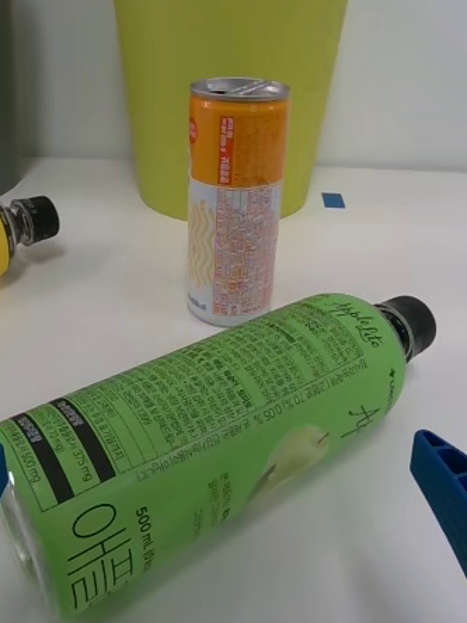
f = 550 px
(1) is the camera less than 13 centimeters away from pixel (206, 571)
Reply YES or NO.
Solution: NO
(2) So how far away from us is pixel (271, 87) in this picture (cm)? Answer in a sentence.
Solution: Looking through the camera, pixel (271, 87) is about 28.0 centimeters away.
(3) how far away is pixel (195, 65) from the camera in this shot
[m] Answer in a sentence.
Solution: From the lens, pixel (195, 65) is about 0.383 meters away.
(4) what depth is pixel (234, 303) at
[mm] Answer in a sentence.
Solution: The depth of pixel (234, 303) is 318 millimeters.
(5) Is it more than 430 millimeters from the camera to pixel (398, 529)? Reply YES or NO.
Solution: NO
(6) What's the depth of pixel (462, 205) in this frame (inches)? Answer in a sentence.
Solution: From the viewpoint of this photo, pixel (462, 205) is 20.6 inches away.
